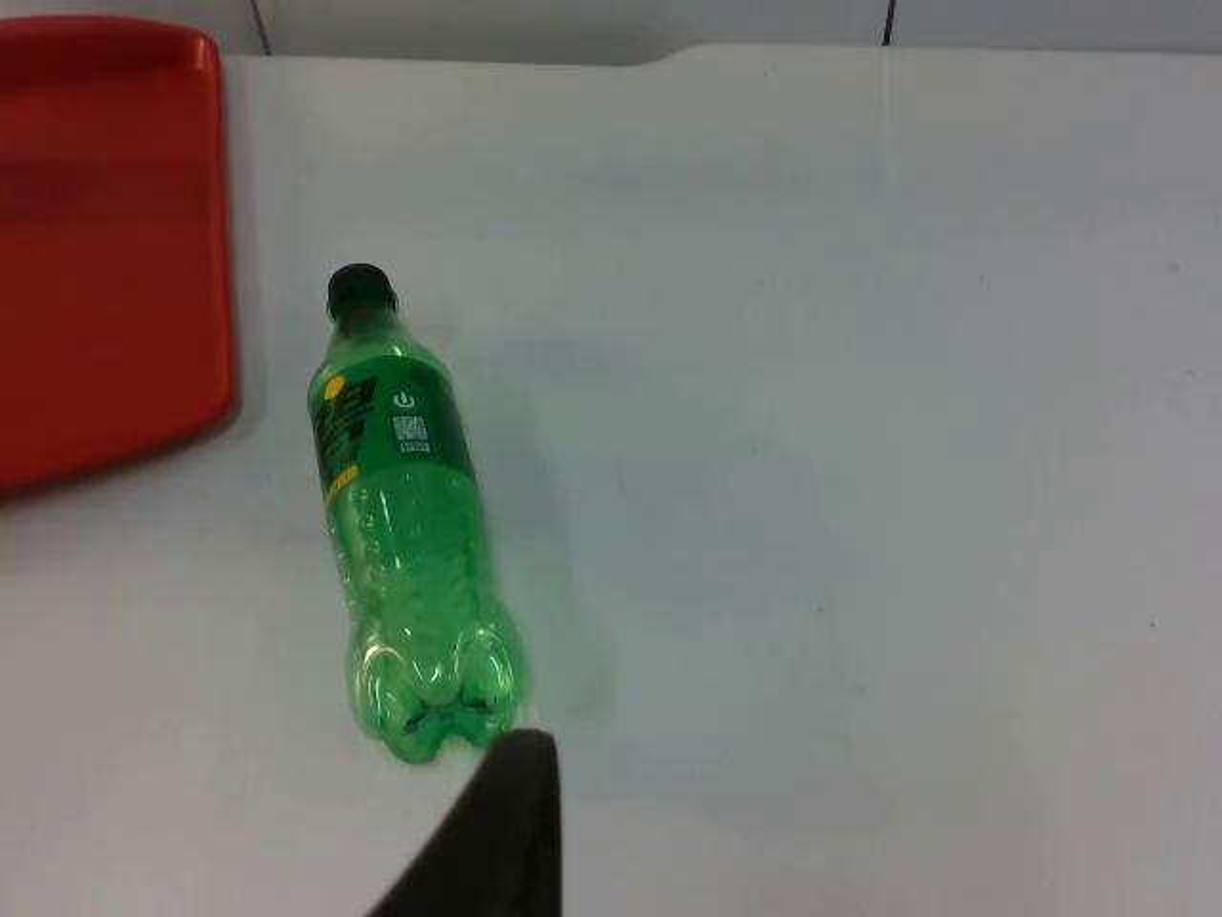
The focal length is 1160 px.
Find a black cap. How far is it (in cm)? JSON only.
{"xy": [359, 289], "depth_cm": 53.1}
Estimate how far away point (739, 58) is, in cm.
71.8
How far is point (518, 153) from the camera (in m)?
0.662
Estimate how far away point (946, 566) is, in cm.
47.7
